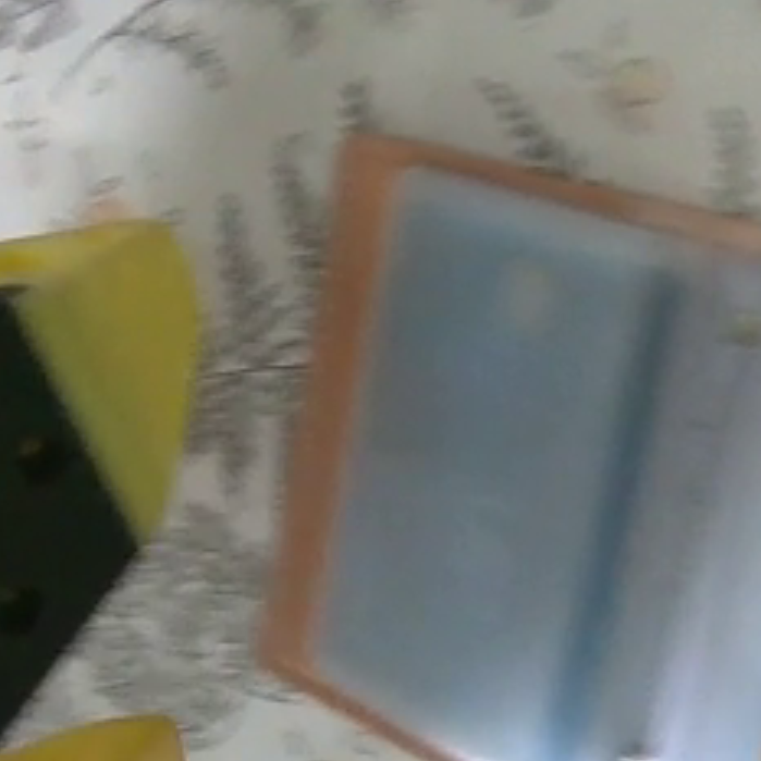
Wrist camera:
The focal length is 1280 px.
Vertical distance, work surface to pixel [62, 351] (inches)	3.6
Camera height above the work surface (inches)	7.2
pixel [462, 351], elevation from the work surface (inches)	0.0
